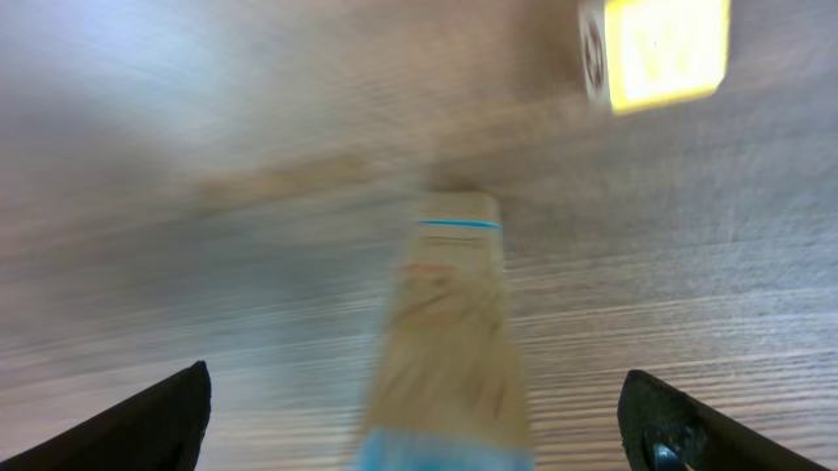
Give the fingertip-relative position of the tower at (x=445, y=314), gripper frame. 0.3 inches right, 0.6 inches up and 0.3 inches forward, relative to the hand.
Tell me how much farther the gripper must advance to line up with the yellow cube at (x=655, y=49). Something like 2.1 inches.
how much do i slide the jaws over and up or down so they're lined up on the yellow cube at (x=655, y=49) Just 2.6 inches right and 2.7 inches up.
